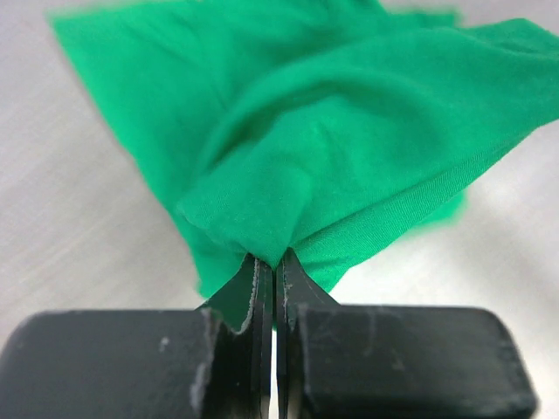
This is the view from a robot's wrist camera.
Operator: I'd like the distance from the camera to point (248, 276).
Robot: 0.105 meters
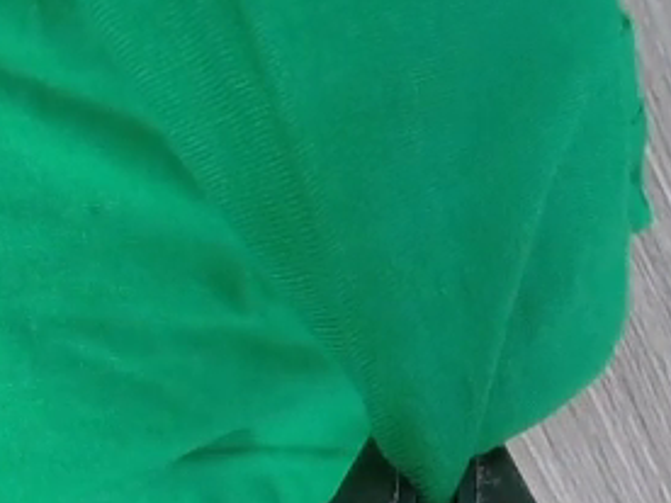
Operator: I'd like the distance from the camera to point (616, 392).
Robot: 0.260 meters
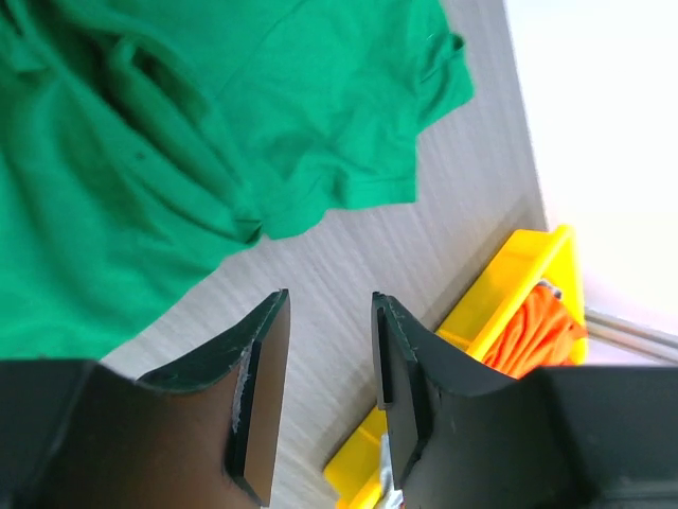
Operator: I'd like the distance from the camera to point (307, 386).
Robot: 0.333 meters
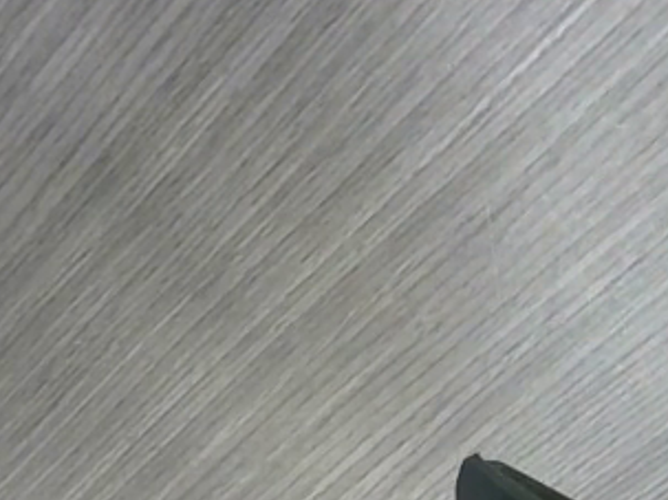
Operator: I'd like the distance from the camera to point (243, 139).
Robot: 0.221 meters
